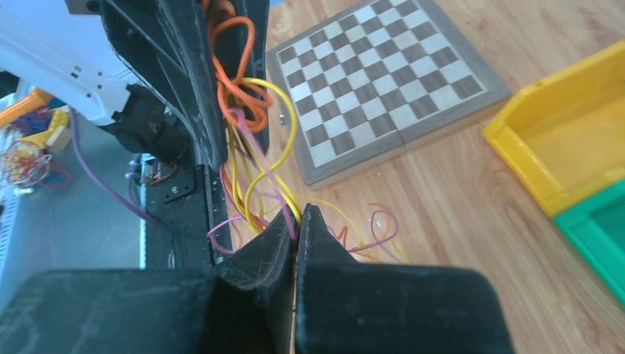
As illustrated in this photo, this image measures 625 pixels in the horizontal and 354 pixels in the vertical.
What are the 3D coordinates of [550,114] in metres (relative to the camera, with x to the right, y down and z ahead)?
(0.292, -0.073, 0.378)

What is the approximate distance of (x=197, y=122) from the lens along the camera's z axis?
12.5cm

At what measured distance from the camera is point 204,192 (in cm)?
52.5

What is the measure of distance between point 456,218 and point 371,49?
0.944 ft

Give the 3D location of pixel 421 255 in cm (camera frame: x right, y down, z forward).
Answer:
(13.3, 9.5, 37.5)

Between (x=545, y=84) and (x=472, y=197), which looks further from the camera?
(x=472, y=197)

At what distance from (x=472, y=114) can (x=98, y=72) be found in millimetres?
496

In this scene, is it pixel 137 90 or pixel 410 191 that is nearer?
pixel 410 191

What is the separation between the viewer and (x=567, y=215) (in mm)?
305

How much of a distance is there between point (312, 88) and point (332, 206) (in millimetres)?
193

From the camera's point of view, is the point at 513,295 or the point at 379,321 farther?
the point at 513,295

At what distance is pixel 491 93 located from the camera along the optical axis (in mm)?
399

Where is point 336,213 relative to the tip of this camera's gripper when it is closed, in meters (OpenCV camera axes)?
(0.043, 0.034, 0.284)

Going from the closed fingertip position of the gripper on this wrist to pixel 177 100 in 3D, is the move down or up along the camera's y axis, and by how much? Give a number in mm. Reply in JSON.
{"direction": "up", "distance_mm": 49}

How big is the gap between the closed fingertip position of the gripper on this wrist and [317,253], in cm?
6.2

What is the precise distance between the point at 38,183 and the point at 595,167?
0.971 metres

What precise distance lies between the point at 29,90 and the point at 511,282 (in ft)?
3.925

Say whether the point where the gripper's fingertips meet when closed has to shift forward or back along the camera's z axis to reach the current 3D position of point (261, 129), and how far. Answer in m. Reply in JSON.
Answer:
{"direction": "back", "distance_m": 0.022}

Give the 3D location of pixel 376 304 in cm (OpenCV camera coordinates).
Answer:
(0.7, 1.3, 3.2)

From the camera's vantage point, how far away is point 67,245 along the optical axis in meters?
0.584

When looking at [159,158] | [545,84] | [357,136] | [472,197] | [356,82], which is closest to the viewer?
[545,84]

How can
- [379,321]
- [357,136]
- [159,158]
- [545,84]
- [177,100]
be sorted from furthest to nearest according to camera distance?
[159,158] → [357,136] → [545,84] → [177,100] → [379,321]

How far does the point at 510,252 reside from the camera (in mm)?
344

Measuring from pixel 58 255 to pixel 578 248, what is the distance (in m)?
0.779

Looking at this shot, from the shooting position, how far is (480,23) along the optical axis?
0.474 metres

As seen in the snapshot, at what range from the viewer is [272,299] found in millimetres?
62

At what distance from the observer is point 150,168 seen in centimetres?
59.0
